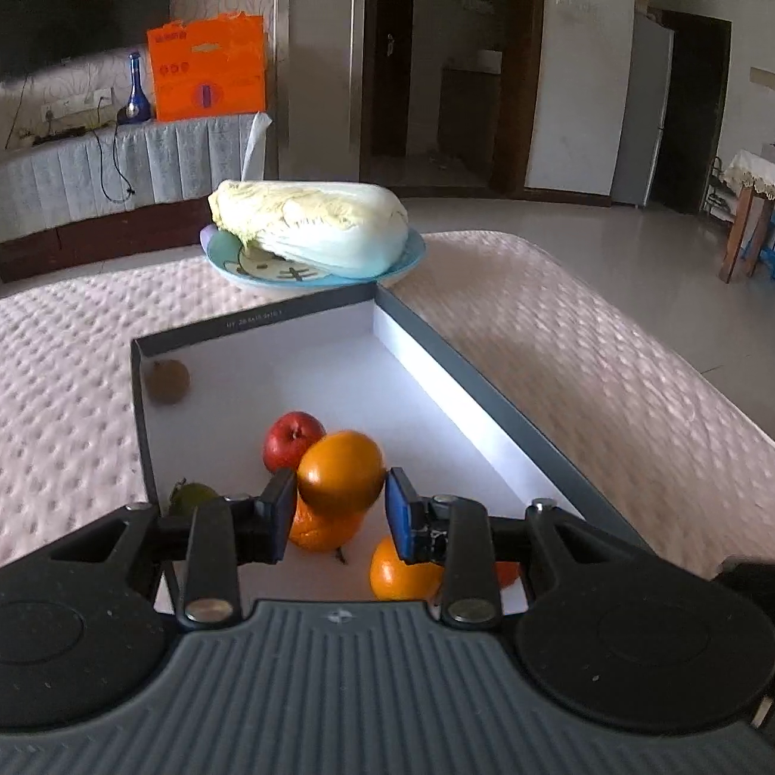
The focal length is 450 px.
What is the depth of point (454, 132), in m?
2.878
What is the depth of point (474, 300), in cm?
38.3
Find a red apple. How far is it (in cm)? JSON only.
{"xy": [291, 439], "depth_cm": 20.7}
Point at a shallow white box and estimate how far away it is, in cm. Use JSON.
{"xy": [462, 370], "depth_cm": 24.1}
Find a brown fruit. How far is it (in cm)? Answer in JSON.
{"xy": [169, 382], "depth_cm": 26.5}
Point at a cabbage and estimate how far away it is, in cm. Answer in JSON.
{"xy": [310, 224], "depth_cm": 36.2}
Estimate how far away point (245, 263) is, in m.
0.419
